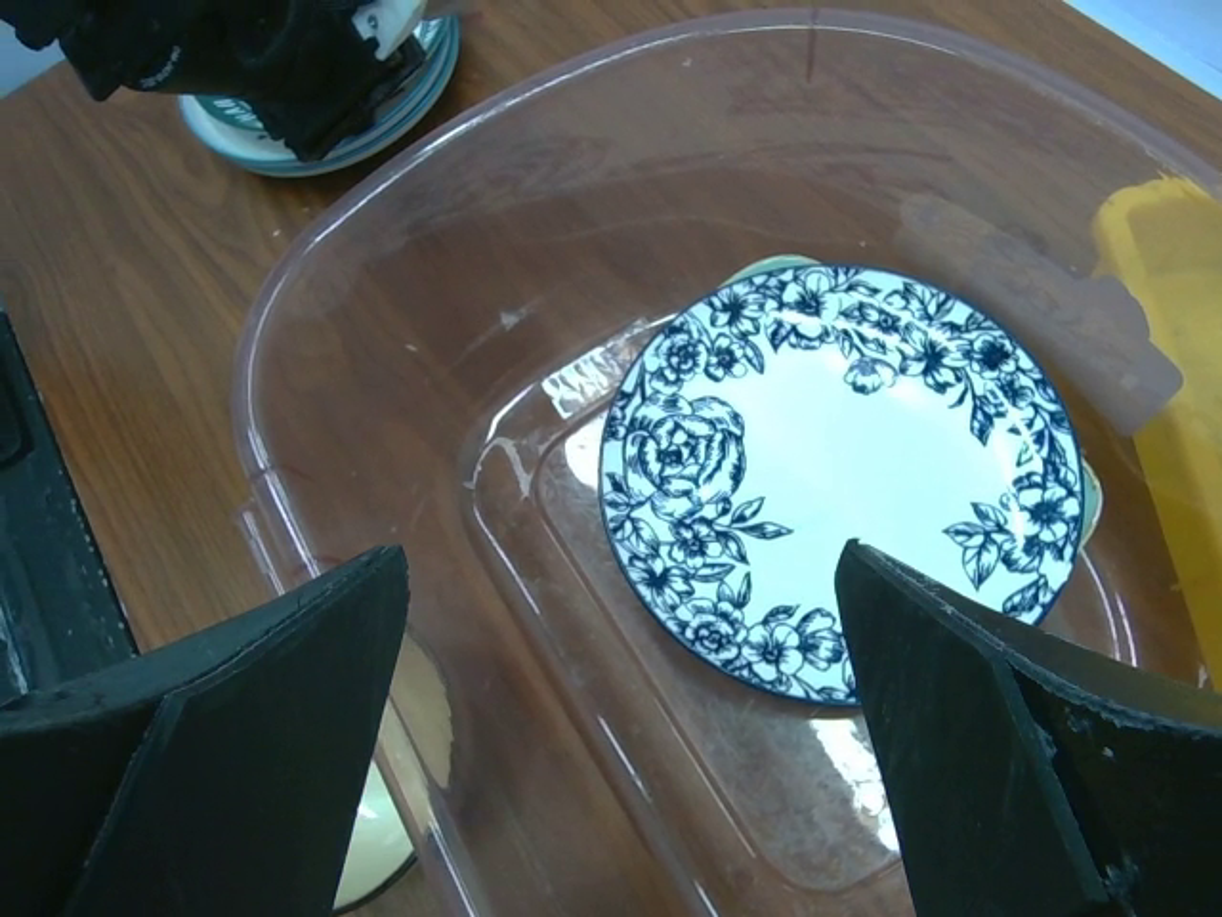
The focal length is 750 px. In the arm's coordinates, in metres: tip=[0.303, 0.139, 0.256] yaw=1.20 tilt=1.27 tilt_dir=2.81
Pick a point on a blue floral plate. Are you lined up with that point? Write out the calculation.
Blue floral plate: pixel (850, 488)
Where the gripper would land if lowered vertically: (697, 690)
Error right in the picture ~ 0.078 m
Error up in the picture ~ 0.087 m
Picture right, in the arm's axes = (cos(yaw), sin(yaw)) = (cos(1.20), sin(1.20)) = (0.362, 0.932)
Picture up, in the arm's axes = (-sin(yaw), cos(yaw)) = (-0.932, 0.362)
Move = error right * picture right + error up * picture up = 0.078 * (0.362, 0.932) + 0.087 * (-0.932, 0.362) = (-0.053, 0.104) m
Goal = tip + move = (0.303, 0.139) + (-0.053, 0.104) = (0.250, 0.243) m
Distance to move = sqrt((-0.053)**2 + 0.104**2) = 0.117 m
Lined up (within 0.02 m)? 0.117 >= 0.02, so no
